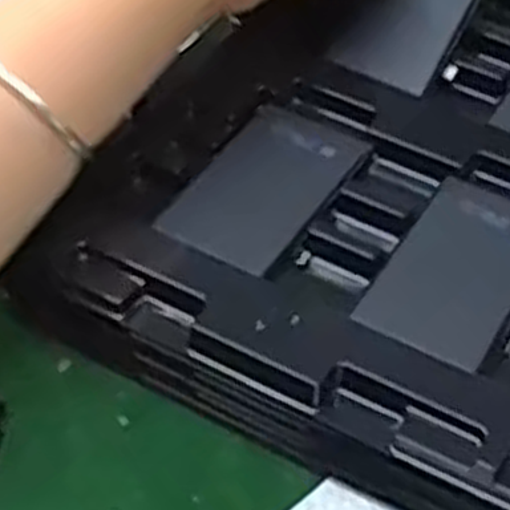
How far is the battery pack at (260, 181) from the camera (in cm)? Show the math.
Edge pixels: (318, 122), (205, 254)
Physical size: about 6.4 cm
Size in pixels = sqrt((318 - 205)^2 + (254 - 122)^2) = 174 px
Focal length: about 1060 px
Depth = focal length * physical size / size in pixels = 1060 * 6.4 / 174 = 39.0 cm
